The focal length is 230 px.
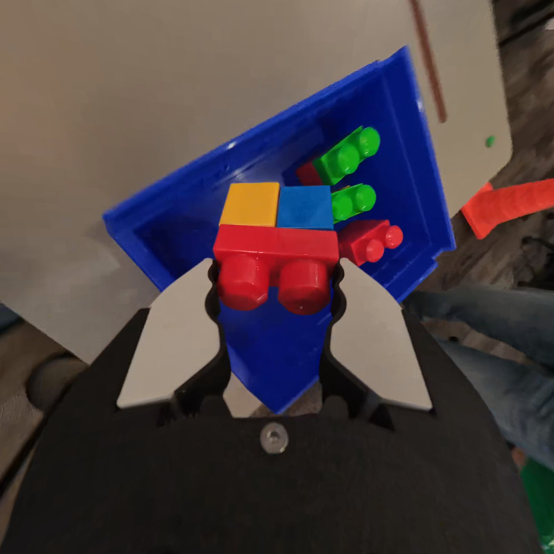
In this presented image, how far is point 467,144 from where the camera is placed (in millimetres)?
408

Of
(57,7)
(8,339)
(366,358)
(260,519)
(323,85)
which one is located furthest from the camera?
(8,339)

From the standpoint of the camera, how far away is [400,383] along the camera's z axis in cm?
6.4

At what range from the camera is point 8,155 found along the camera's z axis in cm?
18.8

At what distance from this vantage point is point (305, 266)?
114mm

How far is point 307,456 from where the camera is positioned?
4.6 centimetres

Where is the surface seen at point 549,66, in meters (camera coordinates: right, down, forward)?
(1.972, -1.519, 1.680)

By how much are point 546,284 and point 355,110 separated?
119.26 inches

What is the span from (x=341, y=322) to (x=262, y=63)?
303 millimetres

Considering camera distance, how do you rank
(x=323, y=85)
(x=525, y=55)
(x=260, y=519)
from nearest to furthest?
(x=260, y=519)
(x=323, y=85)
(x=525, y=55)

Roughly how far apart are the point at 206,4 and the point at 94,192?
209 mm

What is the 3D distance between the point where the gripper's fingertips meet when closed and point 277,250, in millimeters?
27

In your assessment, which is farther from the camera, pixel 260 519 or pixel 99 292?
pixel 99 292

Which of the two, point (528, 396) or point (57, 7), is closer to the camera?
point (57, 7)

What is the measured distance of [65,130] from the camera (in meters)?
0.198

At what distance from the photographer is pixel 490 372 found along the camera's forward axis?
0.647 meters

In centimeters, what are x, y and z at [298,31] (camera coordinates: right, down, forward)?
(2.5, -27.6, 26.2)

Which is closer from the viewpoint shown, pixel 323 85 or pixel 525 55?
pixel 323 85

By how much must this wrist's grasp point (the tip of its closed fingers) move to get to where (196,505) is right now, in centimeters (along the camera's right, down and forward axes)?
(-1.4, 4.9, -10.3)

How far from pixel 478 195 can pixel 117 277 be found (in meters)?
2.021

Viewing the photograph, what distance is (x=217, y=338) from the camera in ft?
0.253

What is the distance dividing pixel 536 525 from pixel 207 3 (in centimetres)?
153.0

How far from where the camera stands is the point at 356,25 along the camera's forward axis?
0.288 m

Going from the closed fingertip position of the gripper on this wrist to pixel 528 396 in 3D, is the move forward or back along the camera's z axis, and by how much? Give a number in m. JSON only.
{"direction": "forward", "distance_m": 0.426}

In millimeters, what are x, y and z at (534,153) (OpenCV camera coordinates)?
(1993, -953, 1801)

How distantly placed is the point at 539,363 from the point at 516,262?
192.9cm

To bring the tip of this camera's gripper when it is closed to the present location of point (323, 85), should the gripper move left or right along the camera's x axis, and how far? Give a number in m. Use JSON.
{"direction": "right", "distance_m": 0.058}
